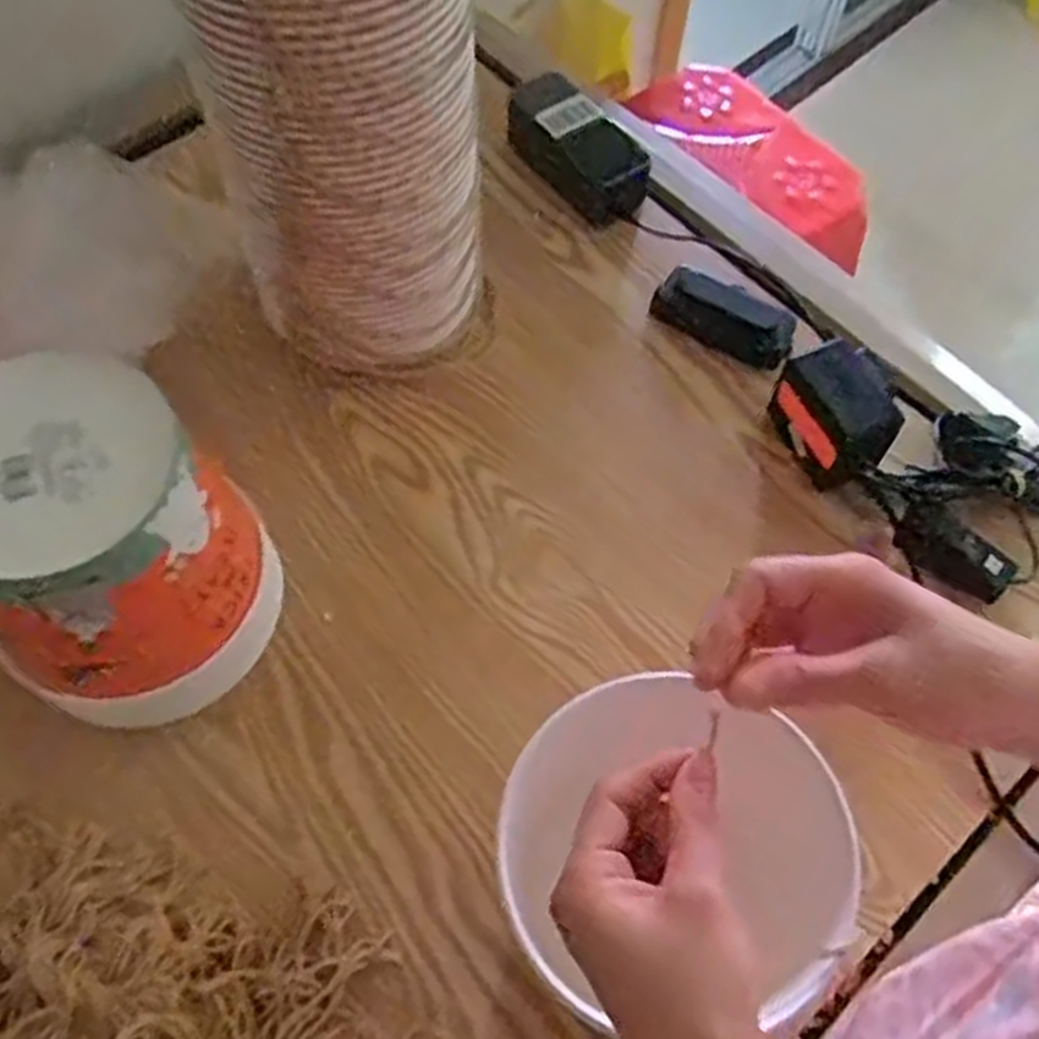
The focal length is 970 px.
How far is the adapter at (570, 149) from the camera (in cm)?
79.5
